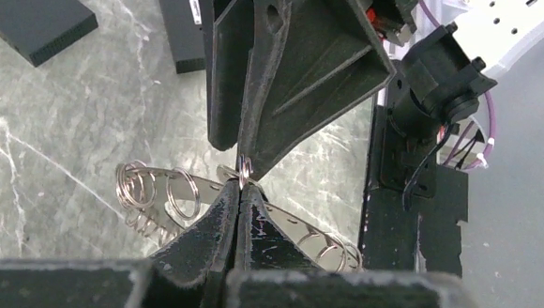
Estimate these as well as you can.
the depth at the point at column 38, row 215? Tell me briefly.
=> Estimated at 414 millimeters.
How far is the point at column 491, row 192 from where the picture was taken? Answer in a sentence.
=> The depth is 509 millimeters.
Tell me the distance from the viewpoint to the point at column 136, row 126. Tell me briefly.
=> Depth: 478 millimeters.
Depth estimate for the point at column 534, row 26, please. Tell me briefly.
=> Looks like 363 millimeters.
I'm trying to tell which is farther from the camera, the point at column 230, row 90 or the point at column 267, row 2. Tell me briefly.
=> Probably the point at column 230, row 90.
Distance from the point at column 399, row 293 to the point at column 38, row 215? Tell me briefly.
=> 460 millimeters or so.
Camera-to-point at column 399, row 293 range? Answer in a sentence.
=> Its depth is about 33 millimeters.
Tell me the distance between the point at column 230, row 90 and the point at column 534, row 26. Answer in a sentence.
=> That's roughly 319 millimeters.
